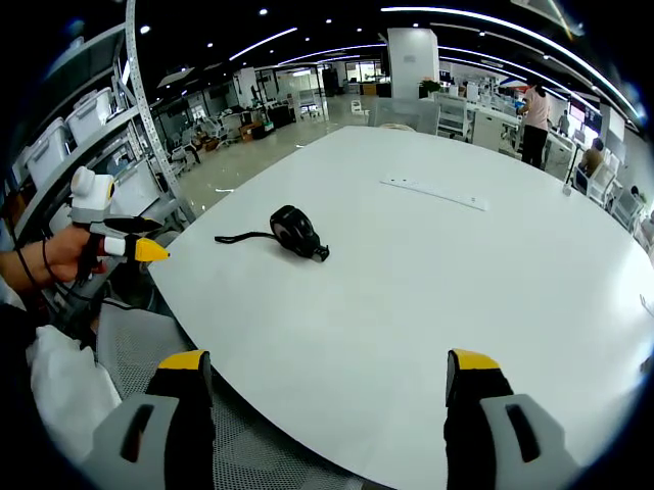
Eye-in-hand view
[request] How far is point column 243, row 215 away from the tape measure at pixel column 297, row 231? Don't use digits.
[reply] Twenty-six centimetres.
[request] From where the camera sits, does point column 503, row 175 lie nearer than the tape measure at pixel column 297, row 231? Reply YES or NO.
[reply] NO.
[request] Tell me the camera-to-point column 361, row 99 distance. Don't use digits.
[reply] Four hundred eighty-five centimetres.
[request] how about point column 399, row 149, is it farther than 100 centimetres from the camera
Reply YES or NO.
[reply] NO.
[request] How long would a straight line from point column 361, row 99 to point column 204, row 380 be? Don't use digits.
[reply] Six hundred fifty centimetres.
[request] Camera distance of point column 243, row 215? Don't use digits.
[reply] Fifty-five centimetres.
